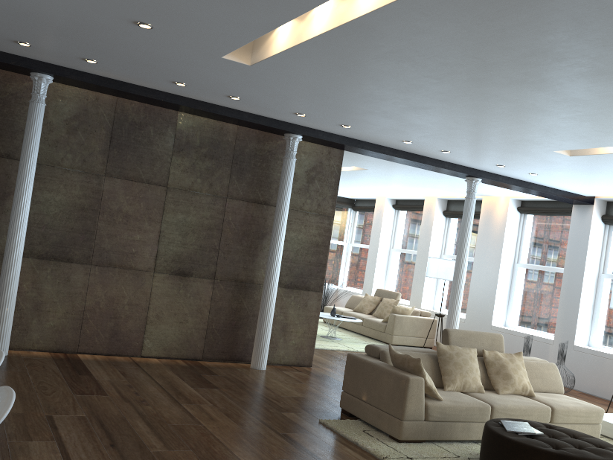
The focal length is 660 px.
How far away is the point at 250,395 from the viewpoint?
6.58 meters

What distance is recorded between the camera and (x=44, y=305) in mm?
7084

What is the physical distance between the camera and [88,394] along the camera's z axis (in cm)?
570

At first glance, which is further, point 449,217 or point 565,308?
point 449,217

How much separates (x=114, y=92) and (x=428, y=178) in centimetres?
570

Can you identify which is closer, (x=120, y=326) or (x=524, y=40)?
(x=524, y=40)

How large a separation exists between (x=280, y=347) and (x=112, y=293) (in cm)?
227

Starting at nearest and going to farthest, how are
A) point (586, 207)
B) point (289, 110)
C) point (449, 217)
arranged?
point (289, 110) < point (586, 207) < point (449, 217)

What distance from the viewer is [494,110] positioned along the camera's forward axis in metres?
5.90

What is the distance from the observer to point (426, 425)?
5.72 meters

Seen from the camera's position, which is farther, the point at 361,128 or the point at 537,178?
the point at 537,178

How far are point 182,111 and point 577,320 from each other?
6.91 m

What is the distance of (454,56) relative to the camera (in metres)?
4.59

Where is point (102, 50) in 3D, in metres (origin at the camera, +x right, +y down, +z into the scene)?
(-1.80, -1.59, 5.79)

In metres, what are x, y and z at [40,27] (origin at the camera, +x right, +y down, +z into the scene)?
(-2.17, -1.65, 5.34)

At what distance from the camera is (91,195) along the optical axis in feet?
23.8

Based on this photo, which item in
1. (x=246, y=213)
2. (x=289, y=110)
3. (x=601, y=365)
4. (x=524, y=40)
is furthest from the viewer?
(x=601, y=365)

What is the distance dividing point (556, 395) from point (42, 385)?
516 cm

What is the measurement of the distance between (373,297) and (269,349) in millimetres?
5734

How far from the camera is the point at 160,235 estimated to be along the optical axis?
7.65 meters

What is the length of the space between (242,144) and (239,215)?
878mm

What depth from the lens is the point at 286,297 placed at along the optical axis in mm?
8460

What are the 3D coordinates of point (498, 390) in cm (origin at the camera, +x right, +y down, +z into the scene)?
(191, 159, 659)
